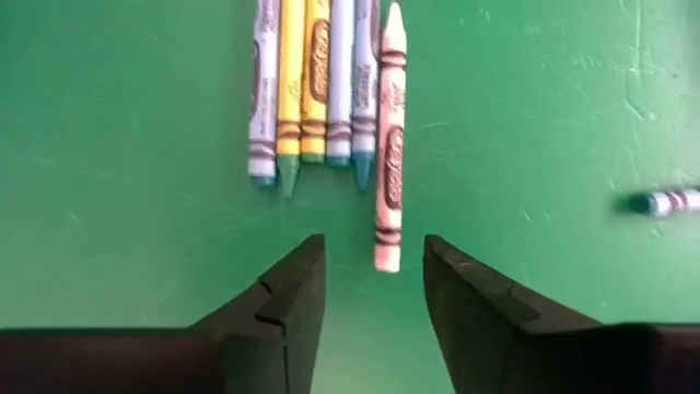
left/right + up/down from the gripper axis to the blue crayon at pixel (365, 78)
Left 0.5 centimeters; up 5.0 centimeters
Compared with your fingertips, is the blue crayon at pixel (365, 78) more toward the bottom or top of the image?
Top
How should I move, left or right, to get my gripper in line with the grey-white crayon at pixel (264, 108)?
Left
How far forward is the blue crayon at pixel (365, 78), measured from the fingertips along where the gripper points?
2.9 centimeters
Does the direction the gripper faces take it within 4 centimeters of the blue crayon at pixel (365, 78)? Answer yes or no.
No
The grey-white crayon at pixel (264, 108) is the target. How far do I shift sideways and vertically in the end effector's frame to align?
Left 3.8 centimeters; up 4.1 centimeters
